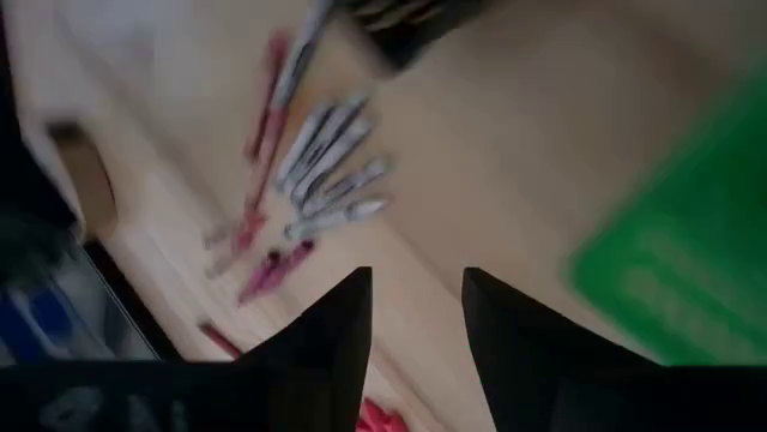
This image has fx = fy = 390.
How much further along its pointing direction must the tool tip go to reach the level of the green tray at (x=669, y=270) (cm)?
Answer: About 3.1 cm.
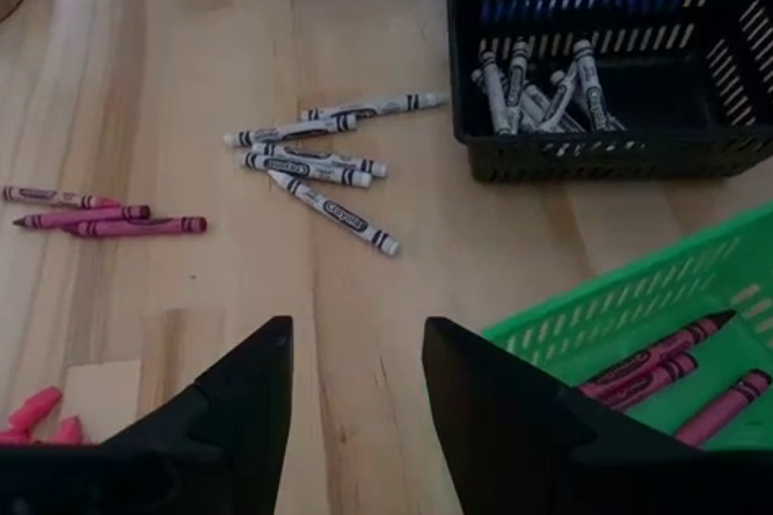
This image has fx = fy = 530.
How much further along its pointing direction must the tool tip go to reach the level of the silvery grey crayon at (x=299, y=189) (cm)?
Answer: About 19.7 cm.
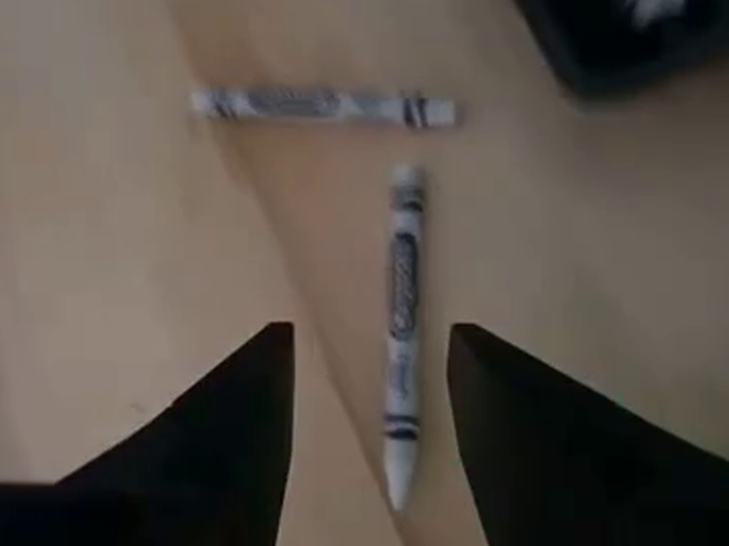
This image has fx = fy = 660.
How much further along its pointing direction must the tool tip go to reach the level of the white crayon at (x=265, y=102) (cm)?
Answer: About 10.7 cm.
